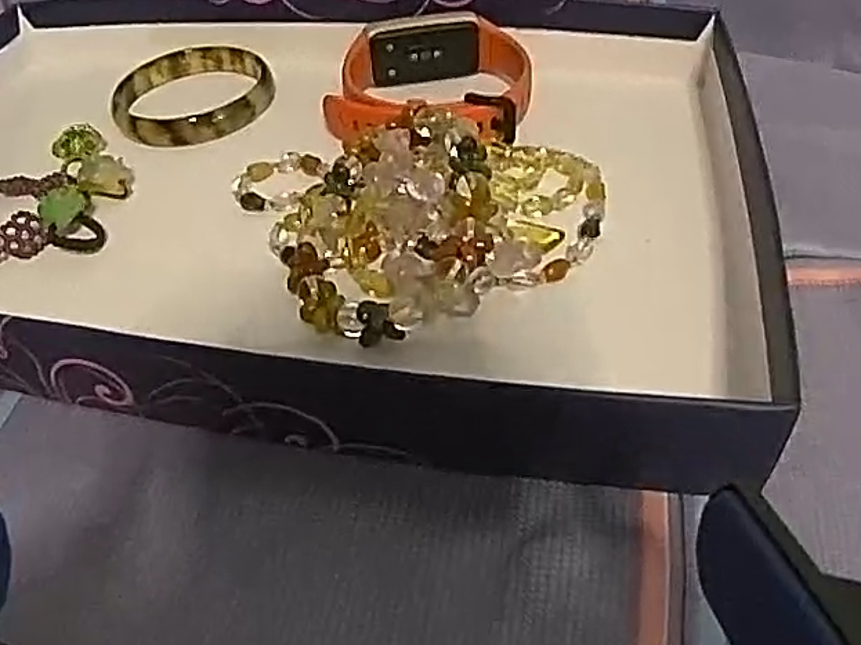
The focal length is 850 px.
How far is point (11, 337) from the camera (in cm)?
19.3
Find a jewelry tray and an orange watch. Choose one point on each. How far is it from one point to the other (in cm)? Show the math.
Jewelry tray: at (647, 370), depth ≈ 19.6 cm
Orange watch: at (401, 53), depth ≈ 29.9 cm
Difference in the image plane ≈ 11.5 cm
Depth difference = 29.9 - 19.6 = 10.3 cm
Total distance = √(difference in the image plane² + depth difference²) = √(11.5² + 10.3²) = 15.4 cm
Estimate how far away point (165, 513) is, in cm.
18.0
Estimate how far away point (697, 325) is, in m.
0.206
